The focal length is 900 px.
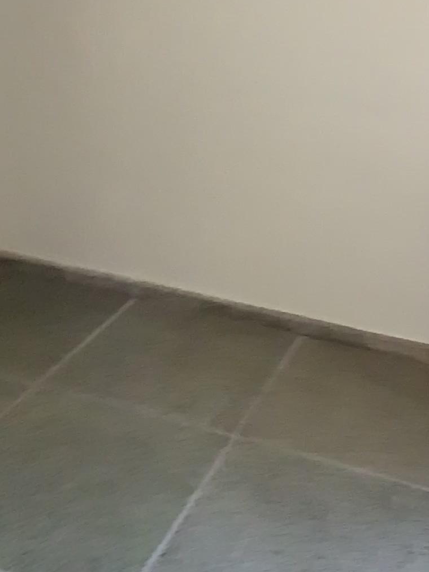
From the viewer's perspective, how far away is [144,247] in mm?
3485

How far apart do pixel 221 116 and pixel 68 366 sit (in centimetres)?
100

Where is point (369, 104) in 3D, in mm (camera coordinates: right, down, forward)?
(516, -605, 2933)

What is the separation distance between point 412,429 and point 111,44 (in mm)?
1688

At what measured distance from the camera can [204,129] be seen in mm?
3198

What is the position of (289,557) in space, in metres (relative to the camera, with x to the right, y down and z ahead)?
(0.19, 0.67, 2.32)

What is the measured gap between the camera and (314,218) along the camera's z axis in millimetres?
3174

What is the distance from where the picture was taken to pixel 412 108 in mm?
2884

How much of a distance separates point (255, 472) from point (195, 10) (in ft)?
5.04

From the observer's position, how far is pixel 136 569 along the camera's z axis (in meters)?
2.27

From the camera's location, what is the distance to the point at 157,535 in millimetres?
2376

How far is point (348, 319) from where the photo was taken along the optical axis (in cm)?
328

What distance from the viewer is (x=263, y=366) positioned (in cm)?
315

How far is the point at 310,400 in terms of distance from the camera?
2.97 m

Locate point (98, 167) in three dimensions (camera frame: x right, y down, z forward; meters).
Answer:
(-0.44, -0.45, 3.43)
